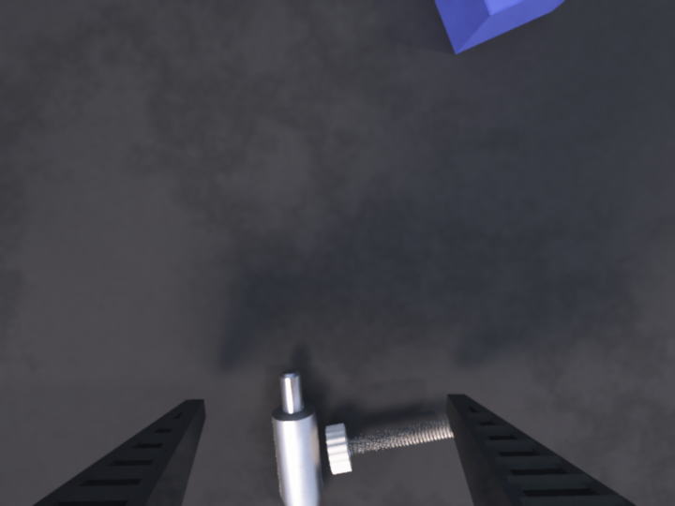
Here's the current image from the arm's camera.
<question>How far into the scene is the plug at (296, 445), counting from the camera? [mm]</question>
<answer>about 120mm</answer>
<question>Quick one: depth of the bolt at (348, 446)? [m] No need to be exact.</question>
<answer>about 0.12m</answer>
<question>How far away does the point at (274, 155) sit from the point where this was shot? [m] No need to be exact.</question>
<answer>about 0.12m</answer>
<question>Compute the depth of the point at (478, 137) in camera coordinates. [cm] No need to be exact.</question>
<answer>about 12cm</answer>
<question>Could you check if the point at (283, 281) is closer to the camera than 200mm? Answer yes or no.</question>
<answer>yes</answer>
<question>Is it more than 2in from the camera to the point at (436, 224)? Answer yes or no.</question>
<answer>yes</answer>
